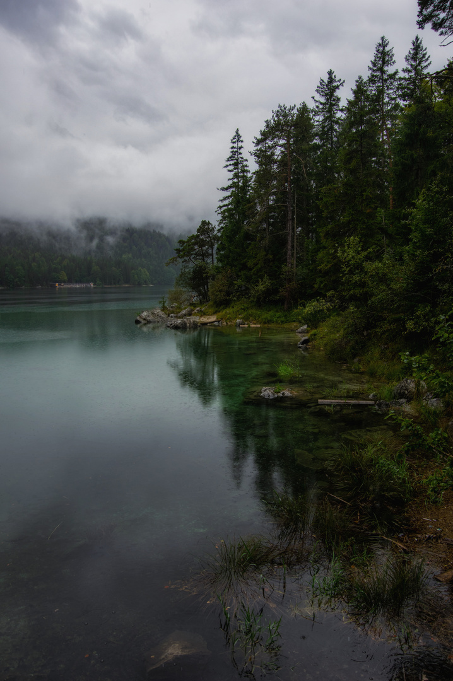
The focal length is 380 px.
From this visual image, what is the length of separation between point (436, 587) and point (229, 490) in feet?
13.4

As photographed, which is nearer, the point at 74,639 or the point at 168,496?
the point at 74,639

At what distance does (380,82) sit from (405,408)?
33.1 metres

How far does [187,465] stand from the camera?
929cm

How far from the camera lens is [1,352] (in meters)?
24.9

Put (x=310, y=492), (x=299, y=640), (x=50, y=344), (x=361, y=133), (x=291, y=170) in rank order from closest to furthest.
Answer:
(x=299, y=640)
(x=310, y=492)
(x=361, y=133)
(x=50, y=344)
(x=291, y=170)

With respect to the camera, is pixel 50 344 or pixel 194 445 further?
pixel 50 344

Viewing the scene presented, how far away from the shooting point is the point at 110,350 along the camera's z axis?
85.7ft

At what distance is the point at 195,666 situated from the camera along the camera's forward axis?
410cm

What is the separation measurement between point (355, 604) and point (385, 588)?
16.2 inches

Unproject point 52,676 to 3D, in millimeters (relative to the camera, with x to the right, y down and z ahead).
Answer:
(-1855, 3579, 4078)

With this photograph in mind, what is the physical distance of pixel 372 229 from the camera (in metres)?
22.7

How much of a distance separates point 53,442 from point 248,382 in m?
8.58

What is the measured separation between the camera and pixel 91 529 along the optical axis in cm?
670

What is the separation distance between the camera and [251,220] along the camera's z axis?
37.2 meters

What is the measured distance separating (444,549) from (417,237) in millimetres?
10557

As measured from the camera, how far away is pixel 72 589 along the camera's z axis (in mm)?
5285

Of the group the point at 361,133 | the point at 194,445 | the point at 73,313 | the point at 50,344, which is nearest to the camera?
the point at 194,445

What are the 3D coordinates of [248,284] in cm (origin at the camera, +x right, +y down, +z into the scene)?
(237, -609, 4184)

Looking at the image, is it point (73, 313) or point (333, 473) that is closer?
point (333, 473)

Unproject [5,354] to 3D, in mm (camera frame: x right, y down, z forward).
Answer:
(-14019, 860, 24312)

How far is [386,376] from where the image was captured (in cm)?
1520

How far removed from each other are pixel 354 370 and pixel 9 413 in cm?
1409
